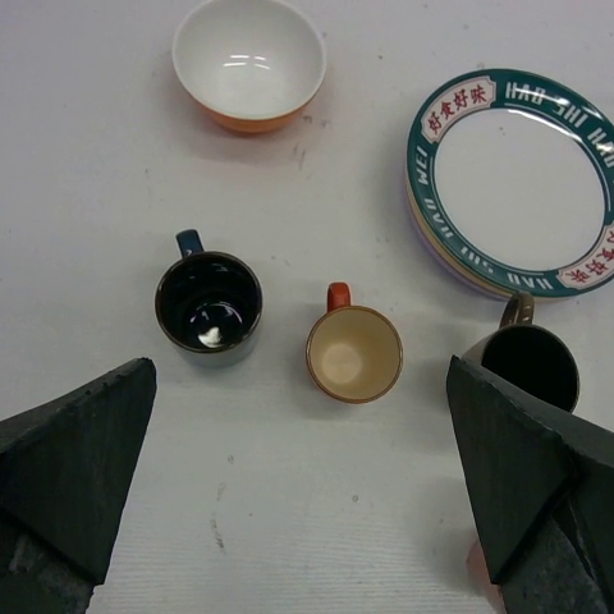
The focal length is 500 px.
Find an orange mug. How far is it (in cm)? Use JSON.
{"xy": [356, 353], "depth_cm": 36.8}
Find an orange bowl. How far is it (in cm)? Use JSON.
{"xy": [248, 58], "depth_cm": 40.8}
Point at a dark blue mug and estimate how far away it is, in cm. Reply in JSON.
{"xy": [209, 301], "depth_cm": 36.1}
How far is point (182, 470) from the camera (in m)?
0.343
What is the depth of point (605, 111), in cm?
47.2
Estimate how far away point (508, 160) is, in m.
0.406
